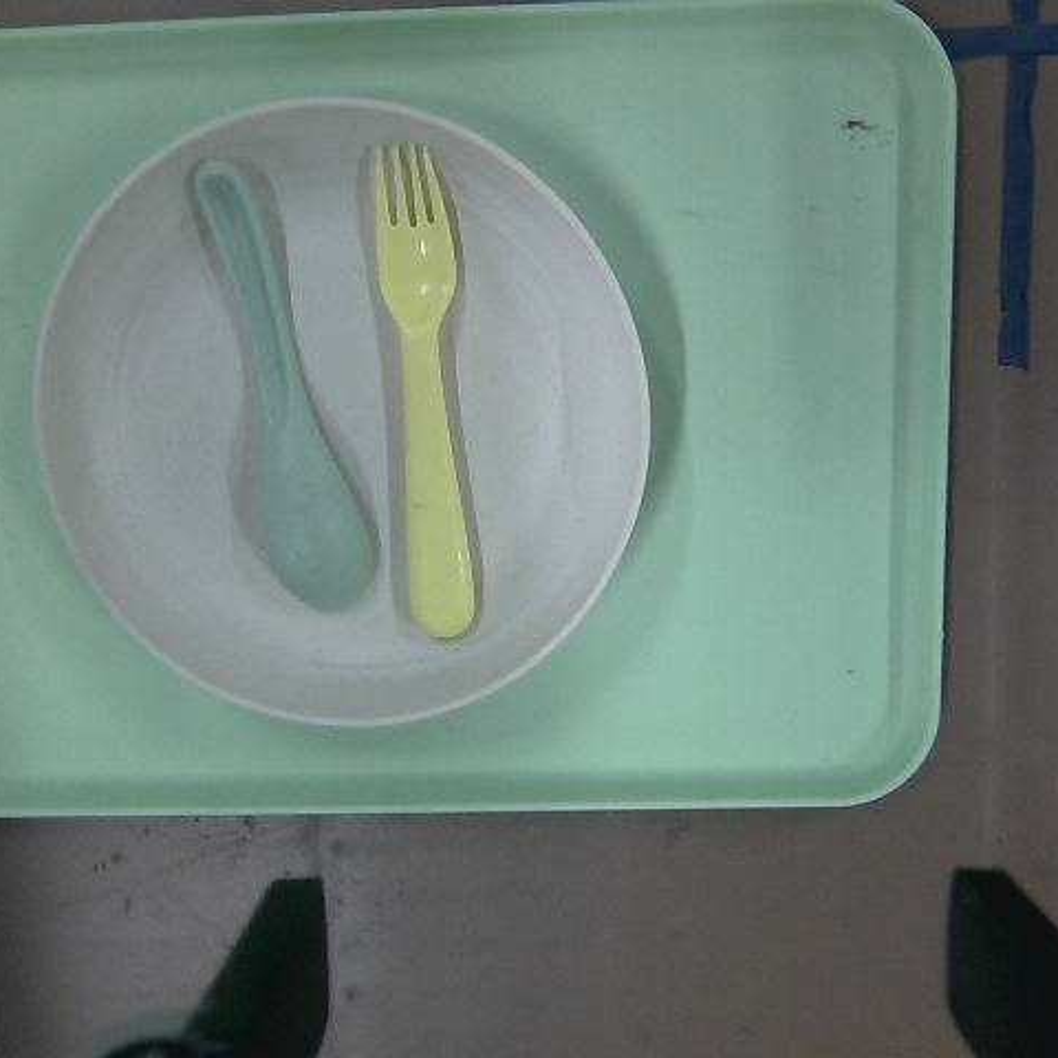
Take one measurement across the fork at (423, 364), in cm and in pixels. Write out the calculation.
True span ≈ 16.4 cm
Opposite edges: (410, 143), (440, 638)
Span in the image = √((440 - 410)² + (638 - 143)²) = 496 px
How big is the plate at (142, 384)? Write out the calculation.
True span ≈ 20.6 cm
Opposite edges: (341, 98), (341, 724)
Span in the image = 724 - 98 = 626 px
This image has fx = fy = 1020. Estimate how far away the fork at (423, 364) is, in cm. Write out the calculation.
Depth = focal length × true span / span in the image = 1020 × 16.4 / 496 = 33.7 cm
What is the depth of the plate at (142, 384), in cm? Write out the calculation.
Depth = focal length × true span / span in the image = 1020 × 20.6 / 626 = 33.6 cm
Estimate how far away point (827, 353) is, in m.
0.342
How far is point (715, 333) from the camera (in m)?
0.342
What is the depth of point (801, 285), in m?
0.339
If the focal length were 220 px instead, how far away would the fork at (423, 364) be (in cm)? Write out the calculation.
Depth = focal length × true span / span in the image = 220 × 16.4 / 496 = 7.3 cm
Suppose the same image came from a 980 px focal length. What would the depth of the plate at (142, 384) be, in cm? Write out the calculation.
Depth = focal length × true span / span in the image = 980 × 20.6 / 626 = 32.2 cm
